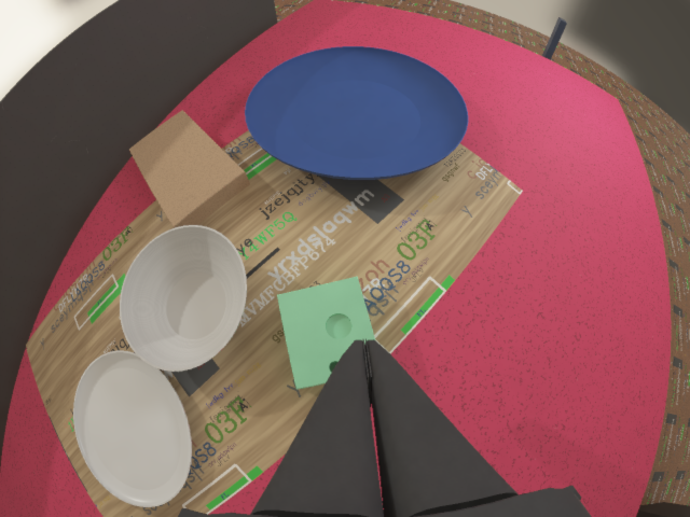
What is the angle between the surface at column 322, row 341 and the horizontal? 0°
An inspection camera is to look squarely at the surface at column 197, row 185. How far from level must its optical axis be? 90°
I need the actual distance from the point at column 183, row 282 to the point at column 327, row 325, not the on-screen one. 15.2 cm
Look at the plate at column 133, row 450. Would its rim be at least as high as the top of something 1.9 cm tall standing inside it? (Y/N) N
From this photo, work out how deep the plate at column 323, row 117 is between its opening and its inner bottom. 3.3 cm
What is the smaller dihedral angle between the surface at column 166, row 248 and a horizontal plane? 54°
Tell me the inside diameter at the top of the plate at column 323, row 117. 27.6 cm
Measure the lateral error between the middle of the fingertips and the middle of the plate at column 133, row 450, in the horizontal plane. 23.8 cm
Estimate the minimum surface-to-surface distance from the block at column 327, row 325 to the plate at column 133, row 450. 10.6 cm
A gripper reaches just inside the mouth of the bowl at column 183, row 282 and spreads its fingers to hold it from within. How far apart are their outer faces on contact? 12.7 cm
